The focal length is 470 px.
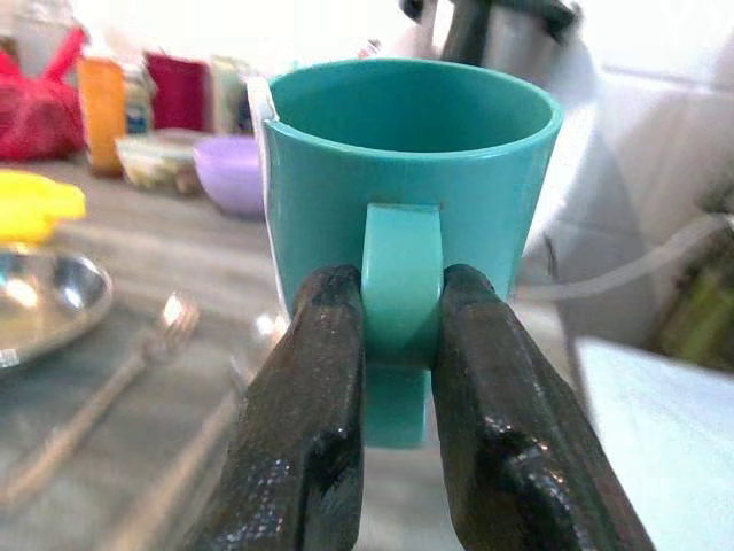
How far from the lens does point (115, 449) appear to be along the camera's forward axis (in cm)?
24.0

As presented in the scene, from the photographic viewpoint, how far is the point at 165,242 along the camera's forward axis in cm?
49.9

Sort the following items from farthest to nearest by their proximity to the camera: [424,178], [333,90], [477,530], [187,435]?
[187,435] > [333,90] > [424,178] > [477,530]

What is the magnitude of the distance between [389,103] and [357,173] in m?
0.08

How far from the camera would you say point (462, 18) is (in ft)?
1.53

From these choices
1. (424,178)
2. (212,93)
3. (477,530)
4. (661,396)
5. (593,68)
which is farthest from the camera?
(212,93)

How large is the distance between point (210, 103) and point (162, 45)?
7.86 inches

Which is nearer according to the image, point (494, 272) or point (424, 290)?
point (424, 290)

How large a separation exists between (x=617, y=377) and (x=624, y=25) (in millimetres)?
528

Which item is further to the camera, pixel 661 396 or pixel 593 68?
pixel 593 68

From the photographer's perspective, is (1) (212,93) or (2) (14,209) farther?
(1) (212,93)

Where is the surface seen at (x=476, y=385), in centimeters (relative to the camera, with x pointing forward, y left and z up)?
(6.1, -1.4, -1.5)

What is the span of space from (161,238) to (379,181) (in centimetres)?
47.6

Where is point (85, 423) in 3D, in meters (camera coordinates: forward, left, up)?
(0.252, 0.155, -0.085)

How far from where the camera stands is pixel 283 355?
0.218 ft

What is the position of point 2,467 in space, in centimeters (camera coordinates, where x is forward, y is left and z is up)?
(22.2, 17.5, -9.6)

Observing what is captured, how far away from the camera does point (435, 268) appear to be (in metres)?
0.09

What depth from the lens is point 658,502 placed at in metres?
0.26

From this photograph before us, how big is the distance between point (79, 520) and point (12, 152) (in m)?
0.62

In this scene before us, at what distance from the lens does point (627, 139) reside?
697 mm

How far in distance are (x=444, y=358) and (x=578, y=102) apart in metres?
0.54

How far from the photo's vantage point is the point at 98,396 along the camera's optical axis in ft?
0.89

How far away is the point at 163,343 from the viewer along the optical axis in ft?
1.07
